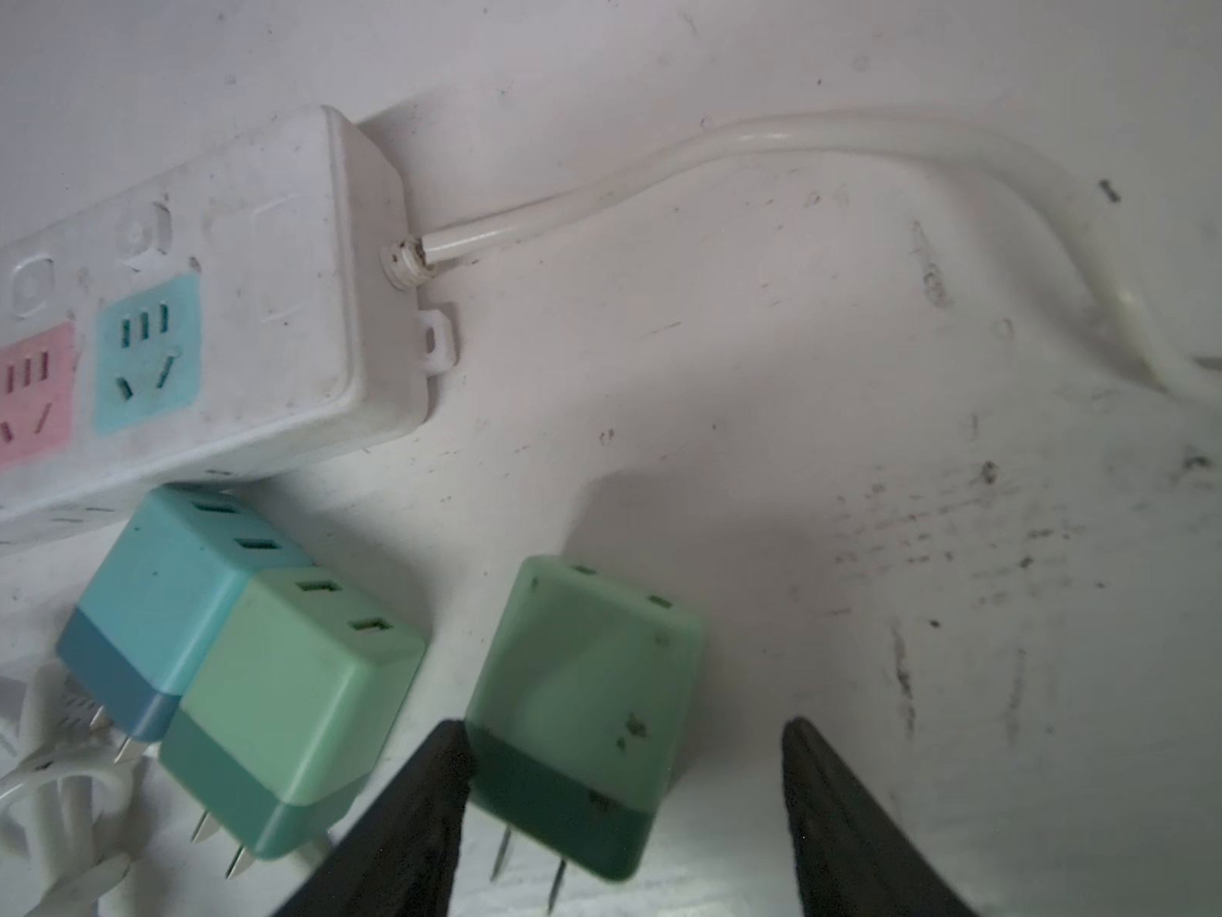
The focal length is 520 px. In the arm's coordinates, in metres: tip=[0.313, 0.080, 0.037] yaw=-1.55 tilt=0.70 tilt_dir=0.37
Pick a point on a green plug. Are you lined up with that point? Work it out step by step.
Green plug: at (583, 660)
Spot straight below the gripper: (625, 736)
Gap right in the image ~ -0.008 m
Gap up in the image ~ 0.012 m
Image right, in the arm's axes = (cos(yaw), sin(yaw)) = (cos(-1.55), sin(-1.55)) = (0.021, -1.000)
Image up, in the arm's axes = (-sin(yaw), cos(yaw)) = (1.000, 0.021)
Move = gap right * image right + gap up * image up = -0.008 * (0.021, -1.000) + 0.012 * (1.000, 0.021) = (0.012, 0.008) m
New position = tip + move = (0.313, 0.080) + (0.012, 0.008) = (0.325, 0.088) m
Length of the move = sqrt(0.012**2 + 0.008**2) = 0.014 m
Lined up (within 0.02 m)? 0.014 < 0.02, so yes
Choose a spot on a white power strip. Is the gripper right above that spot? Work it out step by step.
White power strip: at (134, 357)
Spot straight below the gripper: (625, 736)
Gap right in the image ~ -0.125 m
Gap up in the image ~ 0.079 m
Image right, in the arm's axes = (cos(yaw), sin(yaw)) = (cos(-1.55), sin(-1.55)) = (0.021, -1.000)
Image up, in the arm's axes = (-sin(yaw), cos(yaw)) = (1.000, 0.021)
Move = gap right * image right + gap up * image up = -0.125 * (0.021, -1.000) + 0.079 * (1.000, 0.021) = (0.076, 0.127) m
New position = tip + move = (0.313, 0.080) + (0.076, 0.127) = (0.389, 0.207) m
Length of the move = sqrt(0.076**2 + 0.127**2) = 0.148 m
Lined up (within 0.02 m)? 0.148 >= 0.02, so no
